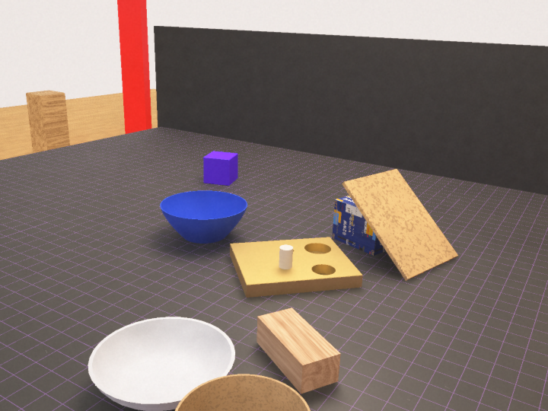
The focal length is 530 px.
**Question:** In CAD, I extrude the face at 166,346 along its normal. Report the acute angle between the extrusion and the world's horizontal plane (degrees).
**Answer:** 56

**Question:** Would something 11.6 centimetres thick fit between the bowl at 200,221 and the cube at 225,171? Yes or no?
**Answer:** yes

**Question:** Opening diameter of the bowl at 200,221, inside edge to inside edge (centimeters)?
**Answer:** 11.7

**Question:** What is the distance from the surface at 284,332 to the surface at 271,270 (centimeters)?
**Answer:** 14.7

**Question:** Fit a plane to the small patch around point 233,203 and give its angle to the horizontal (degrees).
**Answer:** 63

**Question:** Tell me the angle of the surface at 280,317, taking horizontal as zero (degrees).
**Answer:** 0

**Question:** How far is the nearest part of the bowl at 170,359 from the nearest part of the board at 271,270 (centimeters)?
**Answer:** 10.2

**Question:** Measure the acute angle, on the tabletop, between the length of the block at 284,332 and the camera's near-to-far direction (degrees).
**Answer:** 29

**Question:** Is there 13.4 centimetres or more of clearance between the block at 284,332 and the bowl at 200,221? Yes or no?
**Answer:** yes

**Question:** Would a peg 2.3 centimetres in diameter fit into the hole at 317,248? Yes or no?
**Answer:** yes

